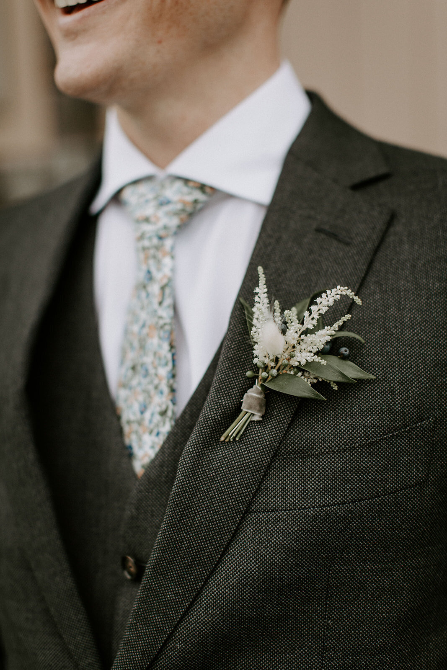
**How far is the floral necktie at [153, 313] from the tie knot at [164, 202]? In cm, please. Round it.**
7 cm

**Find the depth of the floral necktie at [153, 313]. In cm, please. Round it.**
49 cm

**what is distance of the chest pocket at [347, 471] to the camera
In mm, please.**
410 mm

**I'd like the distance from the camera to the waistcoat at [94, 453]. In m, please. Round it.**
0.49 m

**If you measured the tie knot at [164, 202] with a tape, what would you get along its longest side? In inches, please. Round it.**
2 in

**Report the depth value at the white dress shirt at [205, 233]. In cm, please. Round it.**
50 cm

